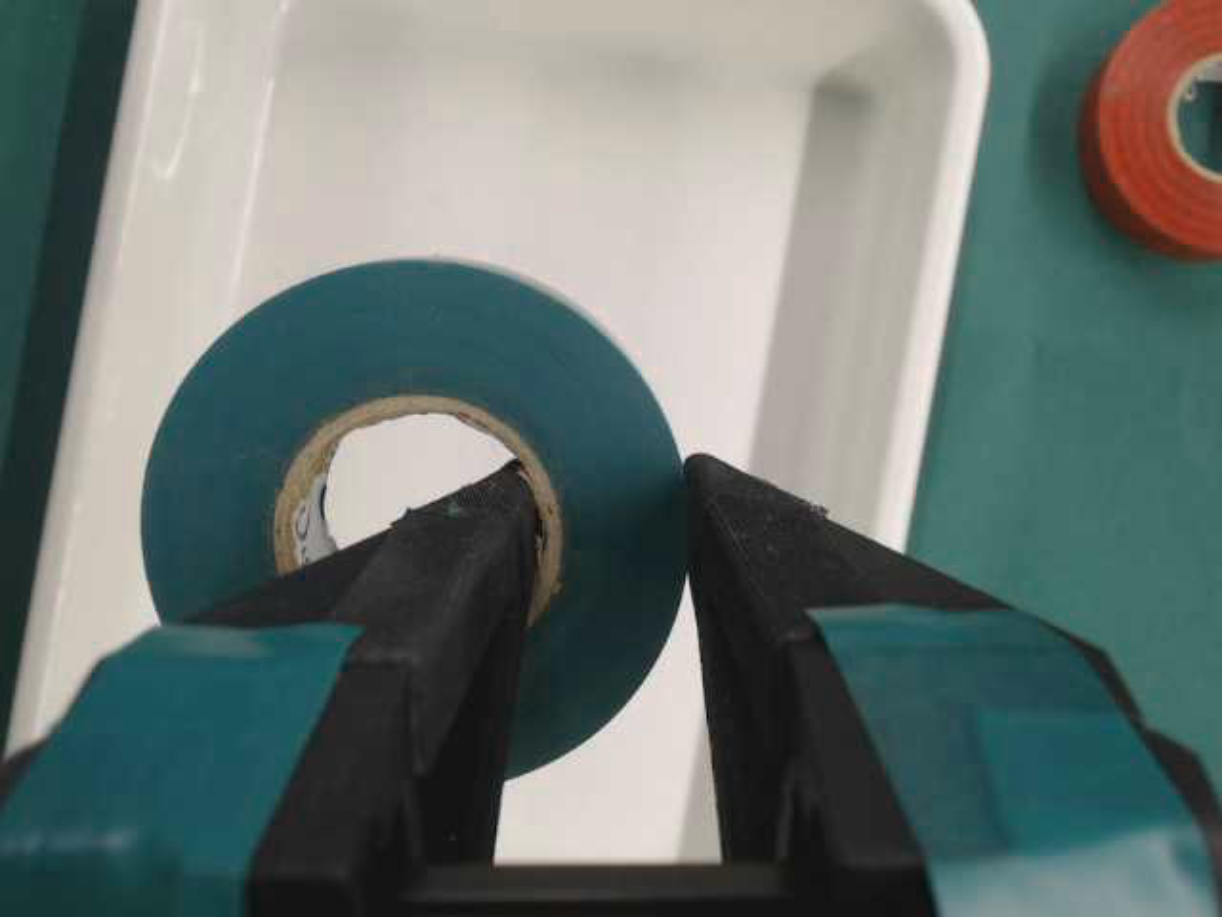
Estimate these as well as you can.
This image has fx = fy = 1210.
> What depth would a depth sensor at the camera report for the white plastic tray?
35.9 centimetres
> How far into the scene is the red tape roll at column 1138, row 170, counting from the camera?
33.7 centimetres
